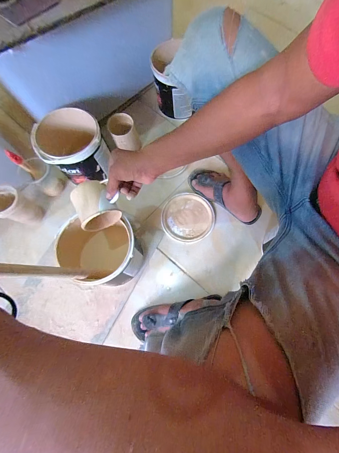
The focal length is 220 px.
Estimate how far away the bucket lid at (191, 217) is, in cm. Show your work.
Opposite edges: (160, 218), (215, 218)
Real span ≈ 18.7 cm
Span in the image = 215 − 160 = 55 px
Depth = focal length × real span ÷ span in the image = 220 × 18.7 ÷ 55 = 74.8 cm
